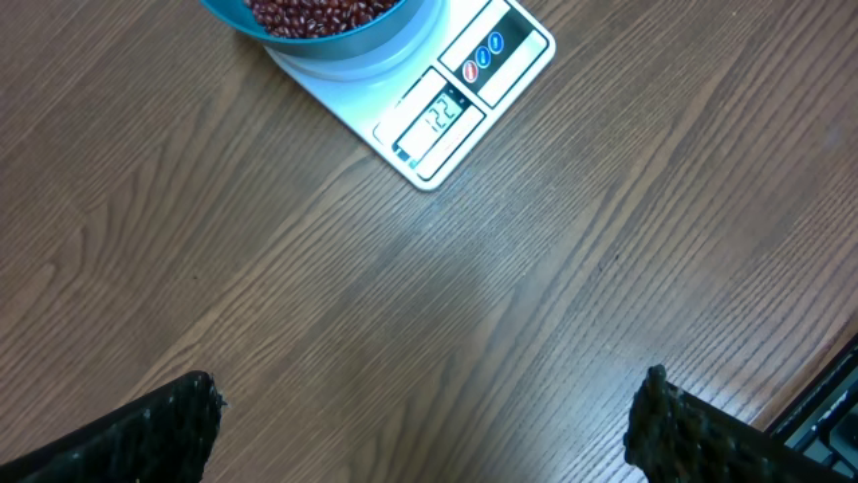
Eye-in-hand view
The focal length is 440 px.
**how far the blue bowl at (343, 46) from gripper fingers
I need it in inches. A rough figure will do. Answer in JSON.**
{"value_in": 9}

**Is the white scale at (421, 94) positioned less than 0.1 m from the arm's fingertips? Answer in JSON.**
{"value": false}

